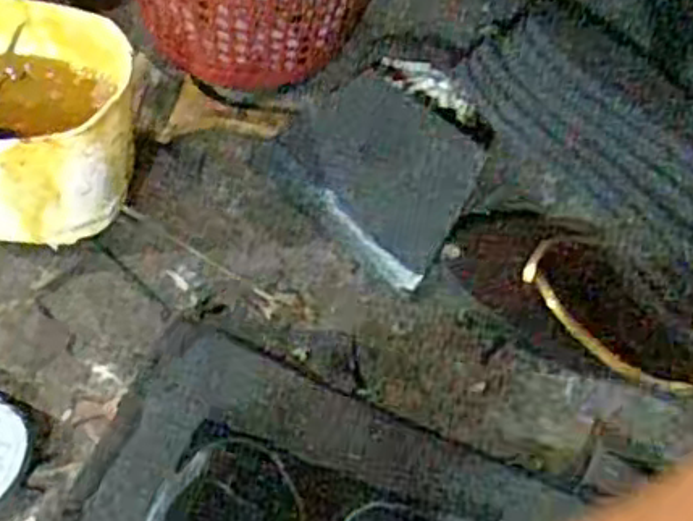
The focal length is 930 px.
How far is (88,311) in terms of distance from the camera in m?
0.613

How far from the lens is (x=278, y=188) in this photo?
0.672m

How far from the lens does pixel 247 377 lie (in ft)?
1.895

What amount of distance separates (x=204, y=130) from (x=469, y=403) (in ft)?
0.878

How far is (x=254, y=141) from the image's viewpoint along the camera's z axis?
690mm

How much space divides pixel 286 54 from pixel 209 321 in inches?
8.51

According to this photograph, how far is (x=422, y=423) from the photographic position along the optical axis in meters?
0.612

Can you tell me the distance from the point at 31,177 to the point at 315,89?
10.58 inches

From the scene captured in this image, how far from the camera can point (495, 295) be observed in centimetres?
65.2

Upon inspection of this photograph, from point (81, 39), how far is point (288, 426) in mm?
281

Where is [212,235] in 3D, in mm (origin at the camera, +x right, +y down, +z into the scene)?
(-97, -18, 659)

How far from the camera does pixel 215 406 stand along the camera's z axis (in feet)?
1.826

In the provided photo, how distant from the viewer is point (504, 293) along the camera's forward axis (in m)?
0.654

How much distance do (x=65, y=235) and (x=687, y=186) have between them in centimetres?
48.0

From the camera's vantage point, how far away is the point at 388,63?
28.25 inches

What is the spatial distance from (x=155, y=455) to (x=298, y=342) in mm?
126

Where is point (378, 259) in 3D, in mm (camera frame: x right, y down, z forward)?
(19, -2, 651)

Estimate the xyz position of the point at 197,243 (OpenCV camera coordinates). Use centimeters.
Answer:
(-10.6, -1.2, 65.3)
